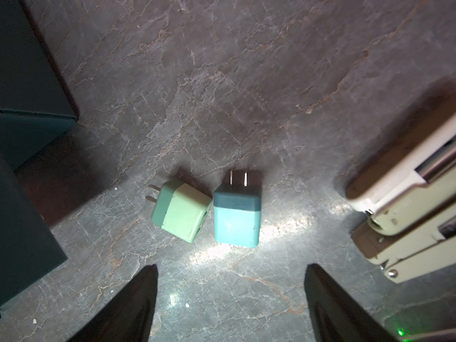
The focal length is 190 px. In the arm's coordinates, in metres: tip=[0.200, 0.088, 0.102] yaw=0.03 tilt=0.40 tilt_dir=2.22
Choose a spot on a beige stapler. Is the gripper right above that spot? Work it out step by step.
Beige stapler: pixel (430, 194)
Spot straight below the gripper: (248, 221)
Offset right in the image: about 0.121 m
Offset up in the image: about 0.030 m
Image right, in the arm's axes = (cos(yaw), sin(yaw)) = (cos(0.03), sin(0.03)) = (1.000, 0.030)
Image up, in the arm's axes = (-sin(yaw), cos(yaw)) = (-0.030, 1.000)
Move = offset right * image right + offset up * image up = 0.121 * (1.000, 0.030) + 0.030 * (-0.030, 1.000) = (0.120, 0.034) m
New position = tip + move = (0.200, 0.088) + (0.120, 0.034) = (0.320, 0.122) m
Length of the move = sqrt(0.120^2 + 0.034^2) = 0.125 m
Lined up (within 0.02 m)? 0.125 >= 0.02, so no
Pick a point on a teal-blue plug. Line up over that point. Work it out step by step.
Teal-blue plug: pixel (236, 201)
Spot straight below the gripper: (248, 221)
Offset right in the image: about -0.011 m
Offset up in the image: about 0.015 m
Image right, in the arm's axes = (cos(yaw), sin(yaw)) = (cos(0.03), sin(0.03)) = (1.000, 0.030)
Image up, in the arm's axes = (-sin(yaw), cos(yaw)) = (-0.030, 1.000)
Move = offset right * image right + offset up * image up = -0.011 * (1.000, 0.030) + 0.015 * (-0.030, 1.000) = (-0.011, 0.015) m
New position = tip + move = (0.200, 0.088) + (-0.011, 0.015) = (0.189, 0.103) m
Length of the move = sqrt((-0.011)^2 + 0.015^2) = 0.019 m
Lined up before moving (within 0.02 m)? 0.019 < 0.02, so yes
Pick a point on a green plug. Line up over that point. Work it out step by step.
Green plug: pixel (181, 208)
Spot straight below the gripper: (248, 221)
Offset right in the image: about -0.061 m
Offset up in the image: about 0.006 m
Image right, in the arm's axes = (cos(yaw), sin(yaw)) = (cos(0.03), sin(0.03)) = (1.000, 0.030)
Image up, in the arm's axes = (-sin(yaw), cos(yaw)) = (-0.030, 1.000)
Move = offset right * image right + offset up * image up = -0.061 * (1.000, 0.030) + 0.006 * (-0.030, 1.000) = (-0.061, 0.004) m
New position = tip + move = (0.200, 0.088) + (-0.061, 0.004) = (0.139, 0.092) m
Length of the move = sqrt((-0.061)^2 + 0.004^2) = 0.061 m
Lined up before moving (within 0.02 m)? 0.061 >= 0.02, so no
